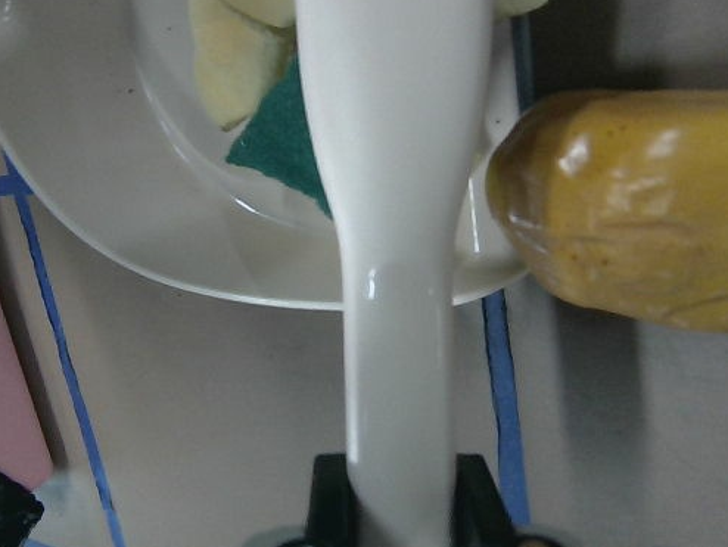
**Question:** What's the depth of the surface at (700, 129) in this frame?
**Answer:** In this image, the depth of the surface at (700, 129) is roughly 13.8 cm.

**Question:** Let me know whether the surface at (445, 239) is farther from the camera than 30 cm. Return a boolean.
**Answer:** false

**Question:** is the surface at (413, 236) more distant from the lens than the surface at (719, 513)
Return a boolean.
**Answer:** false

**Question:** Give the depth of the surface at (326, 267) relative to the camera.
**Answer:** Along the camera's viewing axis, the surface at (326, 267) is 22.2 cm out.

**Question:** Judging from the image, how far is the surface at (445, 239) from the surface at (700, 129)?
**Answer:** The surface at (700, 129) lies at a distance from the surface at (445, 239) of about 5.7 cm.

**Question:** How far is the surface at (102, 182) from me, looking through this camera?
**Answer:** Measured from the camera, the surface at (102, 182) is 23.0 cm away.

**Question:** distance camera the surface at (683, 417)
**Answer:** In camera coordinates, the surface at (683, 417) has a depth of 21.1 cm.

